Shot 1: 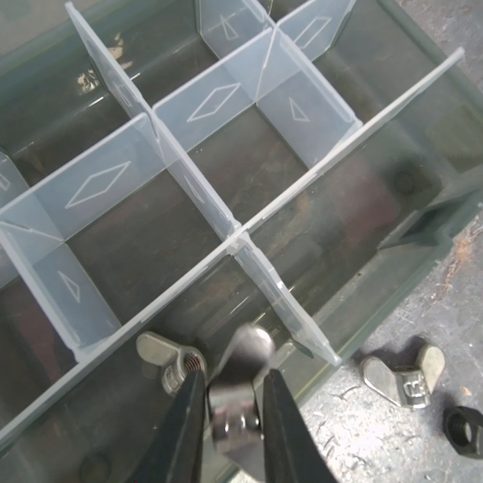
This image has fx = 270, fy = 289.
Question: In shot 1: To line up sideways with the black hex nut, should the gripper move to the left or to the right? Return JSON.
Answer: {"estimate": "right"}

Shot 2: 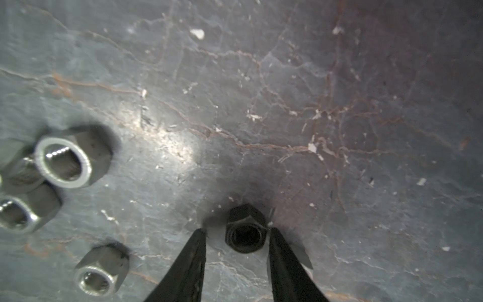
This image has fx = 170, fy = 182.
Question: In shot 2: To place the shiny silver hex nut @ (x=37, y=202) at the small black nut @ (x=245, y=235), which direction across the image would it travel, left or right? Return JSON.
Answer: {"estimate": "right"}

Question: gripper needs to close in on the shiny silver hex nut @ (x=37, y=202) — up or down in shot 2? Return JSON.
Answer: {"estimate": "up"}

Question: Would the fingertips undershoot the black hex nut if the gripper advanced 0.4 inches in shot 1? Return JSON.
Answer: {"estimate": true}

